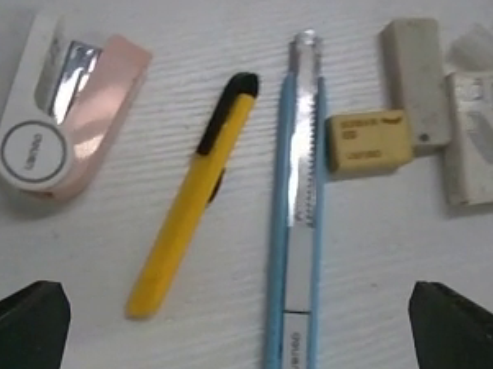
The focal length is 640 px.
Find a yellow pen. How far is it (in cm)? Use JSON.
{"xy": [203, 176], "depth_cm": 23.9}
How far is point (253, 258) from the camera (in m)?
0.251
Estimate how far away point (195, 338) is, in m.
0.242
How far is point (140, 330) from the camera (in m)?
0.238
